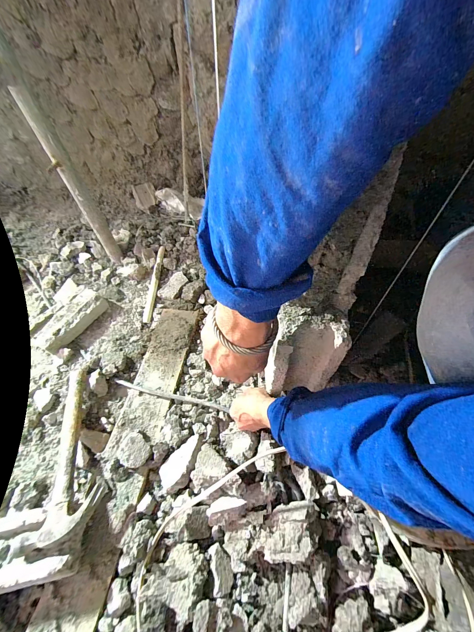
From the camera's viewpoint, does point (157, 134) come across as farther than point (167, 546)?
Yes

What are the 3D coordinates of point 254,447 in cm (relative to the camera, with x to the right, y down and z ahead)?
(3.1, 23.2, 47.7)

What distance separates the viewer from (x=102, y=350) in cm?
68.6

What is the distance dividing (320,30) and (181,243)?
0.82 meters

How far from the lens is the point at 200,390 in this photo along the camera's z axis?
60.7 cm

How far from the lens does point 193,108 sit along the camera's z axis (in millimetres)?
856

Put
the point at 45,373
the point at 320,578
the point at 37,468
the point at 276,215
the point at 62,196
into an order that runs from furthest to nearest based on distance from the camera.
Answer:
the point at 62,196 → the point at 45,373 → the point at 37,468 → the point at 320,578 → the point at 276,215

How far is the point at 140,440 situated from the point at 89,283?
1.778ft

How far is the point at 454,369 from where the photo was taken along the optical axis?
216 mm

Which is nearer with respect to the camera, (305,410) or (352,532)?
(305,410)

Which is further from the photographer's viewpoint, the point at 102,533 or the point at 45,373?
the point at 45,373

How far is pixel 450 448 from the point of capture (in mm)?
161

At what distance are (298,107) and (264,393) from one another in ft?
1.35

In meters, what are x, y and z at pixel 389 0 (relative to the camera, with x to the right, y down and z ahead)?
(0.044, -0.092, 0.078)

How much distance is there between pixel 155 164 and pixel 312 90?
107.7 cm

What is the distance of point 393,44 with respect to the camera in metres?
0.08

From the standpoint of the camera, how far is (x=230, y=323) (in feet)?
0.80

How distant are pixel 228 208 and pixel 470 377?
0.22 metres

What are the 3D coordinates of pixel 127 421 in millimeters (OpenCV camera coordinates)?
(-230, 222, 566)

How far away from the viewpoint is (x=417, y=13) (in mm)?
77

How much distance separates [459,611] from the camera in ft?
1.10

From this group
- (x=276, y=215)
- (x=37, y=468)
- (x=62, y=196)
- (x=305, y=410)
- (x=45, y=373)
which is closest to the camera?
(x=276, y=215)

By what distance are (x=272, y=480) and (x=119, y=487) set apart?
0.28m
